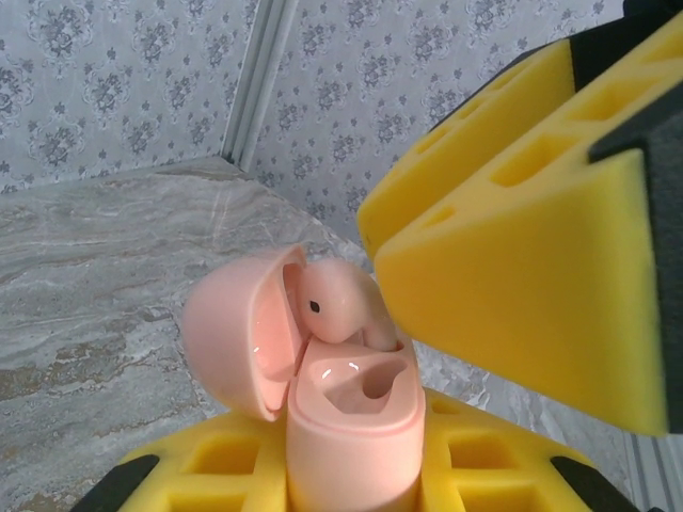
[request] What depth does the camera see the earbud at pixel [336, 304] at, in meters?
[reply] ~0.074 meters.
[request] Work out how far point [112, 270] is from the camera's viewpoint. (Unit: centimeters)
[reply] ~41.1 centimeters.
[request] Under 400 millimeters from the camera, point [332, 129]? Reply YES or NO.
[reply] NO.
